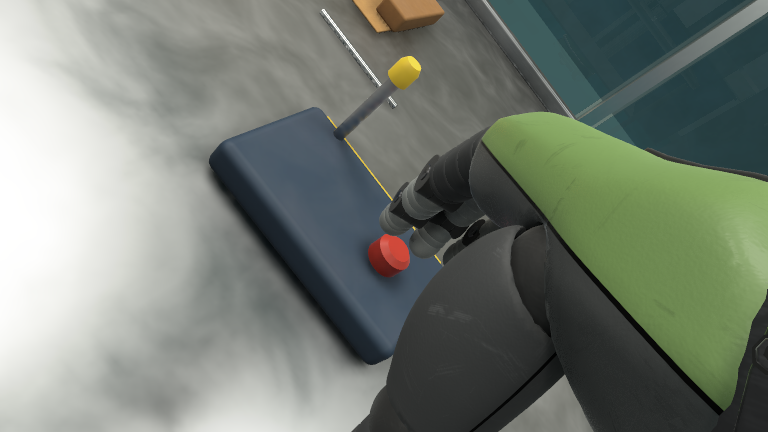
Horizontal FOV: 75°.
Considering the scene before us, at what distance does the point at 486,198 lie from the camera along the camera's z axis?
119 millimetres

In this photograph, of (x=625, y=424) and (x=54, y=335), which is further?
(x=54, y=335)

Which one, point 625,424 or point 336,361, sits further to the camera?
point 336,361

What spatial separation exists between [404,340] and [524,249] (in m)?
0.03

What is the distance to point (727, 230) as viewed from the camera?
60 mm

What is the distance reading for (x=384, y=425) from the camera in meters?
0.10

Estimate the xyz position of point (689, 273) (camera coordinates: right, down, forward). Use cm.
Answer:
(3.6, 0.7, 6.0)

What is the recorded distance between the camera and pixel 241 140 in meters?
0.26

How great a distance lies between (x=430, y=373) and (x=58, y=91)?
220 millimetres

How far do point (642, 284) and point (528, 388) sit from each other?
35mm

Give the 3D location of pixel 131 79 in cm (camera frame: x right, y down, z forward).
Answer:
(-12.8, -6.9, 25.7)

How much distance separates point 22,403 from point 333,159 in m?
0.19

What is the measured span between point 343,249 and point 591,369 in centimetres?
20.5

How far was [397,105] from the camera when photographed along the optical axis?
1.403ft

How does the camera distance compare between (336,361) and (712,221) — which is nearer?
(712,221)

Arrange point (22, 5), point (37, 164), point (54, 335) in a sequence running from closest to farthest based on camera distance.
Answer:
point (54, 335) → point (37, 164) → point (22, 5)

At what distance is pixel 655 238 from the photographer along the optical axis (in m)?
0.07

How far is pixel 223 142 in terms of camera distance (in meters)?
0.25

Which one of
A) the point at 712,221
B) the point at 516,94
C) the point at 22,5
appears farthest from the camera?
the point at 516,94

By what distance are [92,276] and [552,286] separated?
184mm

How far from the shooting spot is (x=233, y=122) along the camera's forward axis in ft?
0.95

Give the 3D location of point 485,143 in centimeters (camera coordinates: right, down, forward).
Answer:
(2.6, -1.9, 13.1)

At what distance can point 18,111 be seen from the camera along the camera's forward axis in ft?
0.69
